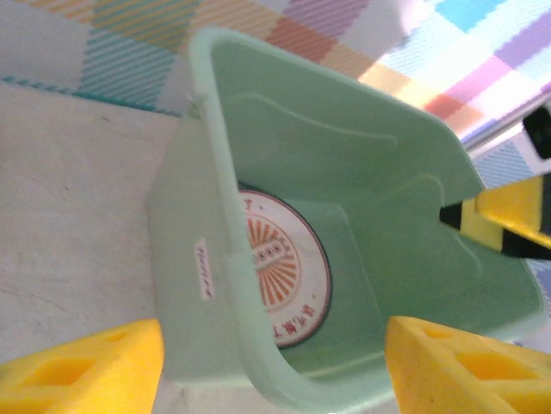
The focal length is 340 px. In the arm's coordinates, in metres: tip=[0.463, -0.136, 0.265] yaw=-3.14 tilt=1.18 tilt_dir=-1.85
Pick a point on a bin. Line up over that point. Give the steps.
Bin: at (197, 284)
Going straight down, the gripper lands at: (97, 413)
Offset right in the picture ~ 0.021 m
Offset up in the picture ~ 0.066 m
Picture right, in the arm's axes = (cos(yaw), sin(yaw)) = (cos(-3.14), sin(-3.14)) = (-1.000, -0.002)
Picture up, in the arm's axes = (-sin(yaw), cos(yaw)) = (0.002, -1.000)
Move = offset right * picture right + offset up * picture up = 0.021 * (-1.000, -0.002) + 0.066 * (0.002, -1.000) = (-0.021, -0.066) m
Goal = tip + move = (0.463, -0.136) + (-0.021, -0.066) = (0.442, -0.202) m
Distance to move = sqrt((-0.021)**2 + (-0.066)**2) = 0.069 m
Lined up already (within 0.02 m)? 0.069 >= 0.02, so no
